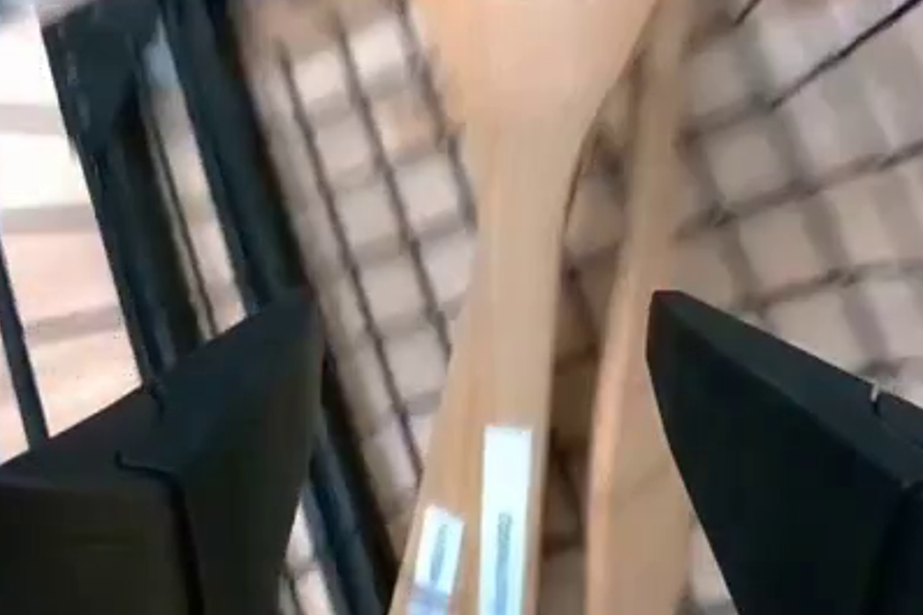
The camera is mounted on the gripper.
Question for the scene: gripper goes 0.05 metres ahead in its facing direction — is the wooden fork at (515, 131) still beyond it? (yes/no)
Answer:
Yes.
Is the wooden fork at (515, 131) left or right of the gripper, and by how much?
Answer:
Right 0.012 metres.
